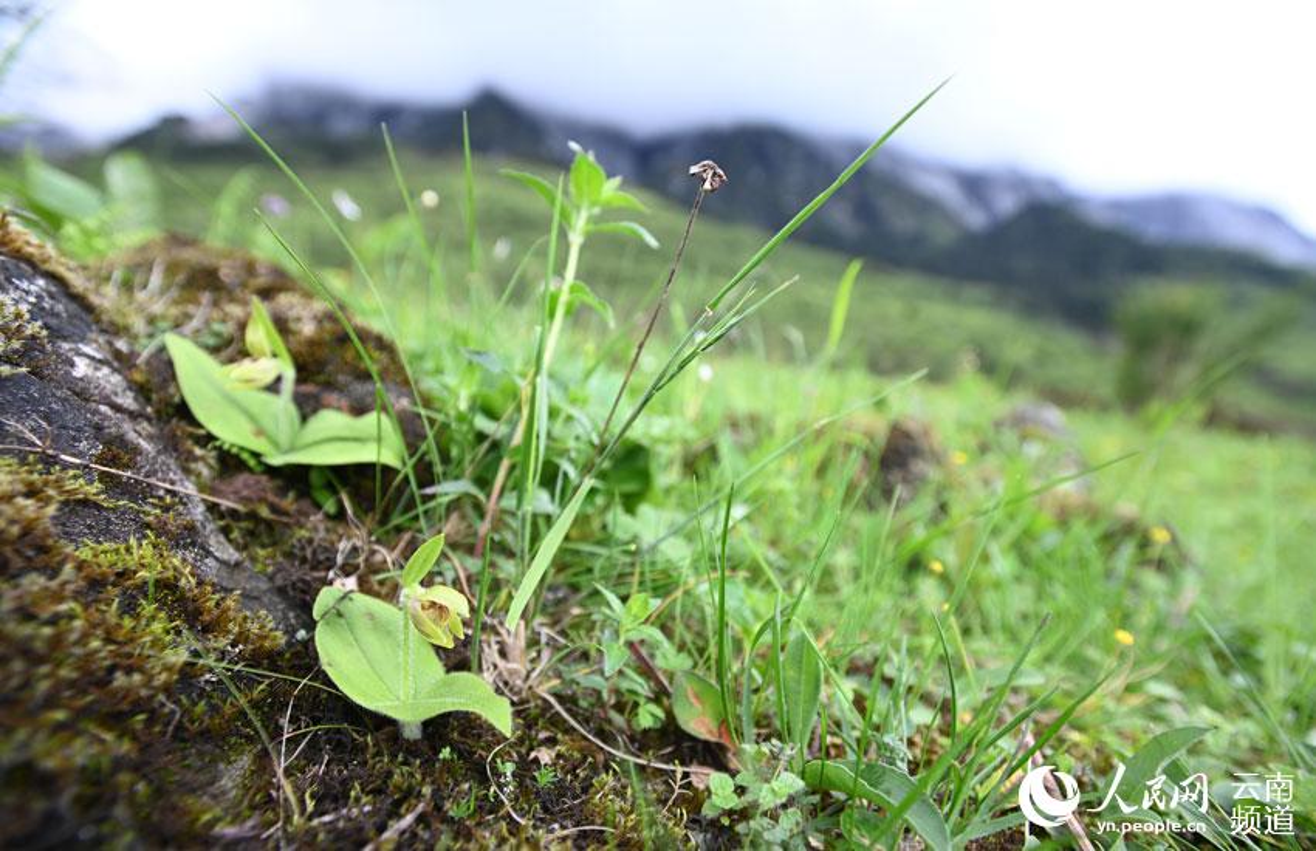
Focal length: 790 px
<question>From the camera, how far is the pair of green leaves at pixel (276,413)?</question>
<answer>391 millimetres</answer>
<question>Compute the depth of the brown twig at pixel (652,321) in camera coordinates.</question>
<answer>306 millimetres</answer>
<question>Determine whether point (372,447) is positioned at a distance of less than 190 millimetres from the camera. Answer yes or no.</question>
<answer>no</answer>
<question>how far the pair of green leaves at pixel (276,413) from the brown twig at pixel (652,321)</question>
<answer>207 millimetres</answer>
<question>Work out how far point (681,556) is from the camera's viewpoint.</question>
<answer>418 millimetres</answer>
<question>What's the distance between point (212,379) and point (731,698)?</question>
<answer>286 millimetres</answer>
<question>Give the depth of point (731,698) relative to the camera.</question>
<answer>339 millimetres</answer>
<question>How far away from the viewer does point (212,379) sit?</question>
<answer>384 millimetres</answer>
